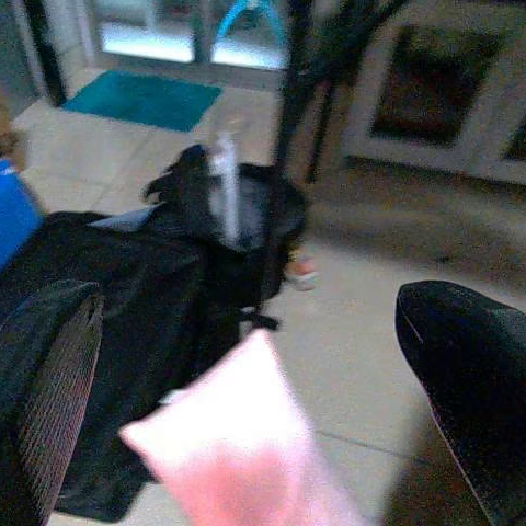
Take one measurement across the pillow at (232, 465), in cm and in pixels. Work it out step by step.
Actual size ~ 22.3 cm
Edges: (173, 496), (310, 426)
Size in the image = sqrt((310 - 173)**2 + (496 - 426)**2) = 154 px
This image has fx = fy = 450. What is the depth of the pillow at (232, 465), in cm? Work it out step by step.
Depth = focal length * actual size / size in the image = 450 * 22.3 / 154 = 65.2 cm
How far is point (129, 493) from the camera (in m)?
0.711
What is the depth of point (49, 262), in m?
0.842
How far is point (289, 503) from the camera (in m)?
0.594
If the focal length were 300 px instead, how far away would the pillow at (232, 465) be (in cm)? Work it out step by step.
Depth = focal length * actual size / size in the image = 300 * 22.3 / 154 = 43.4 cm
